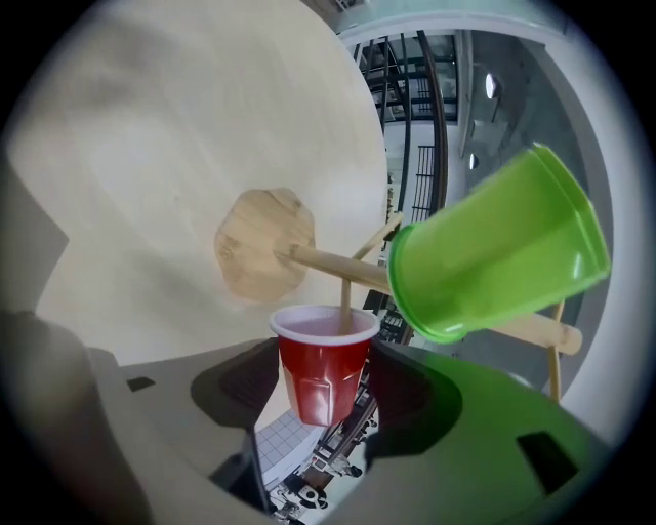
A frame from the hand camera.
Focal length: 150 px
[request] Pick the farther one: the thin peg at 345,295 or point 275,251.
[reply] Point 275,251
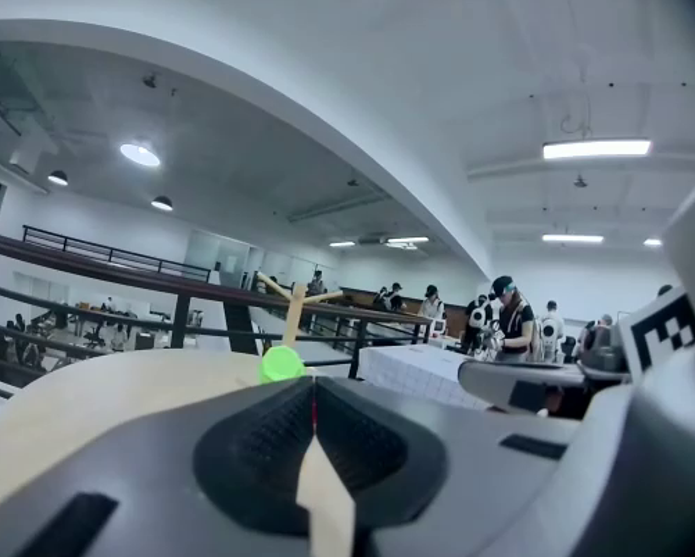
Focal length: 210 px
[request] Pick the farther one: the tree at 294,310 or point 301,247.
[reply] Point 301,247
